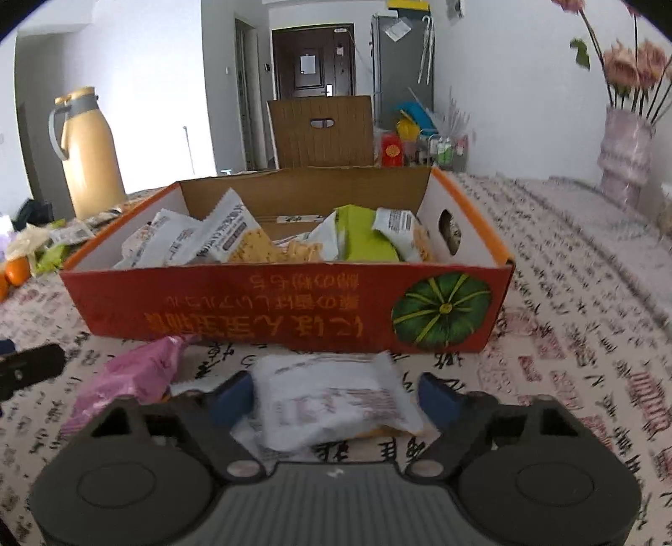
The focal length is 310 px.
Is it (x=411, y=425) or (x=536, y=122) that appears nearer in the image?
(x=411, y=425)

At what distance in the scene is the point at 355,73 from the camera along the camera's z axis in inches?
141.71

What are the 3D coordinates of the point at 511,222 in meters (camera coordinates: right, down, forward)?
(0.244, -0.113, 0.378)

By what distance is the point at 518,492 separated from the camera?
4.3 cm

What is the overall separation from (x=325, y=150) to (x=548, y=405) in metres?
1.17

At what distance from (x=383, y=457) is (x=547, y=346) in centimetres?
15.1

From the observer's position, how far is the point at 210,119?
7.370 ft

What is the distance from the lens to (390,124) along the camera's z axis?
2584 mm

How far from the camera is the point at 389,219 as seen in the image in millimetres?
233

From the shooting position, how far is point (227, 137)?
8.743 feet

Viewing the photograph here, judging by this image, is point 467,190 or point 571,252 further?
point 467,190

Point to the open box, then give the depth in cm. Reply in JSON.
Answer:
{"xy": [290, 302], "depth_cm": 17.5}

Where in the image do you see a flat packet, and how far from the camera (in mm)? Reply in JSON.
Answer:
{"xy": [336, 399], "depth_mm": 135}

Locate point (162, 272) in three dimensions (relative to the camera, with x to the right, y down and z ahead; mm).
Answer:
(-103, -18, 165)

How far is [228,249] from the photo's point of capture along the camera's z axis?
6.87 inches

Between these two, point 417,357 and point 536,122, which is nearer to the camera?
point 417,357

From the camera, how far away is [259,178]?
35.0 centimetres

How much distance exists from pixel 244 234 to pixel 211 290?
0.04 m

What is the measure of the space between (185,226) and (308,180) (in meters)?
0.18
